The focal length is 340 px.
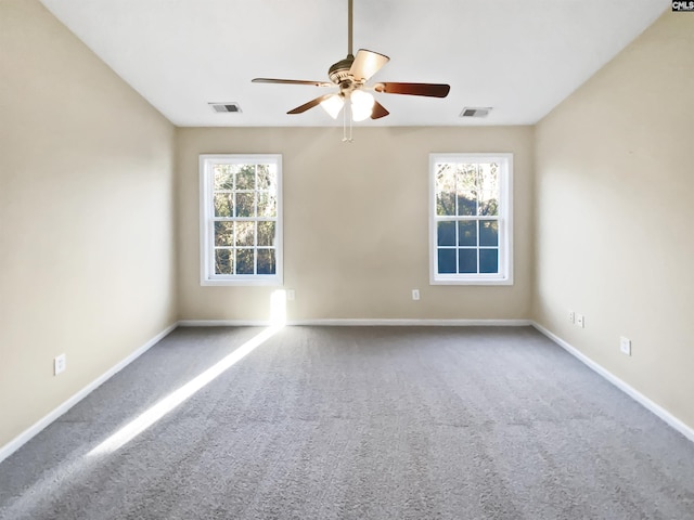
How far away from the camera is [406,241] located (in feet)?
14.0

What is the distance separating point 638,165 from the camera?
8.02 feet

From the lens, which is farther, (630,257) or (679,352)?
(630,257)

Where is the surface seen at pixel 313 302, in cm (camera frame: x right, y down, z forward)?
(-42, 54, 430)

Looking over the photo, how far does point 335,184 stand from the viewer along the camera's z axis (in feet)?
13.9

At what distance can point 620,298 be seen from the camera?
8.70ft

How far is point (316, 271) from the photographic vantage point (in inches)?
169

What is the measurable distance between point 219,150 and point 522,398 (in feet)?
13.6

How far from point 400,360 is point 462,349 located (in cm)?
73

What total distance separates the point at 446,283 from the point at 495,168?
1.61 m

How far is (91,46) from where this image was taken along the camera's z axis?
2.55 m

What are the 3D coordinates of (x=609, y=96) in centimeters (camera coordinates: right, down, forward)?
(212, -132, 273)

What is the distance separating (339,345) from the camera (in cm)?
361

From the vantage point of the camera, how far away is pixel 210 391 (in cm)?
257

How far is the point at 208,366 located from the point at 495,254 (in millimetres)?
3589

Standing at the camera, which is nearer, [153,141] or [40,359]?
[40,359]

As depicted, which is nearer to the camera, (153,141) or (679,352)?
(679,352)

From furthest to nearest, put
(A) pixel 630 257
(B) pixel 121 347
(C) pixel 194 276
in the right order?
(C) pixel 194 276
(B) pixel 121 347
(A) pixel 630 257

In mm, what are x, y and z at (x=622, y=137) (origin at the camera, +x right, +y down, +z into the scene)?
(2114, -943, 2596)

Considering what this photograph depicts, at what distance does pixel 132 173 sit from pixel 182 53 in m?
1.23

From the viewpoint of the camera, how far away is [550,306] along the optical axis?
3.83 m

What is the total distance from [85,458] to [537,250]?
4.53m

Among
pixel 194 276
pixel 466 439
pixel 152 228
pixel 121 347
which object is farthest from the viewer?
pixel 194 276
